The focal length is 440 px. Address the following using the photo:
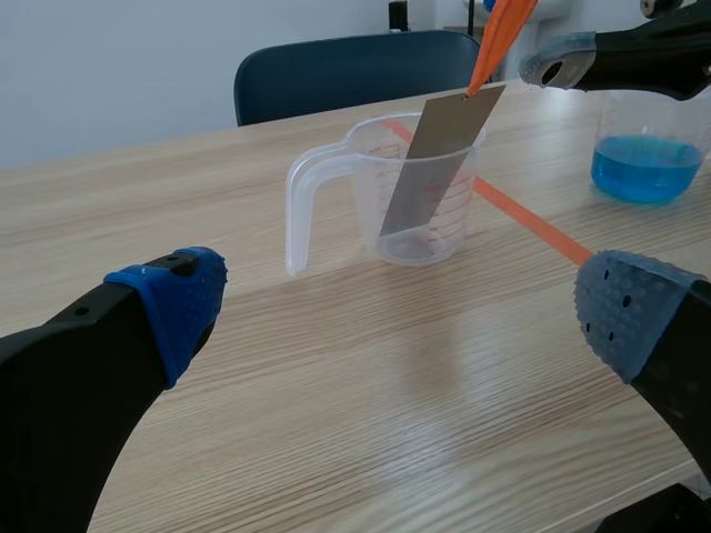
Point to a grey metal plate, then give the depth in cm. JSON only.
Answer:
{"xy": [428, 167], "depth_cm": 25.5}

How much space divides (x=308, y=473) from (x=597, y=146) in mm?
350

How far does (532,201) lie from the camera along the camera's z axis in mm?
386

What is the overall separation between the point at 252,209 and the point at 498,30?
0.922 feet

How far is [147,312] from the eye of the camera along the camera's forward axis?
3.40 inches

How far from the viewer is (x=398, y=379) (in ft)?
0.77

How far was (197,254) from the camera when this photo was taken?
0.337 ft

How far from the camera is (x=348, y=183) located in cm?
44.2

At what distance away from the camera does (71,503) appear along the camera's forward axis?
6.6cm

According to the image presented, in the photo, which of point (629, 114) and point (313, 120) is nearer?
point (629, 114)

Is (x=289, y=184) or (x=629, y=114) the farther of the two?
(x=629, y=114)

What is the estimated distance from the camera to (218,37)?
1.16m

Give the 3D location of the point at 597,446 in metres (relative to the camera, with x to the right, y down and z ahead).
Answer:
(0.108, 0.078, 0.196)

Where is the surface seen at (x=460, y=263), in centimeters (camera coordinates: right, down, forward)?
(7.3, -0.8, 31.8)

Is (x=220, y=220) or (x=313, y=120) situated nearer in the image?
(x=220, y=220)

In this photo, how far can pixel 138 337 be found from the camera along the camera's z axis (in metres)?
0.08

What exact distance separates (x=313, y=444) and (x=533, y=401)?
0.11 m

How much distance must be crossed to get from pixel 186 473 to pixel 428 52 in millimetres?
769

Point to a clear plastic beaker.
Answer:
(383, 180)

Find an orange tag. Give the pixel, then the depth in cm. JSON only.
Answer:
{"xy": [500, 33], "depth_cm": 18.6}
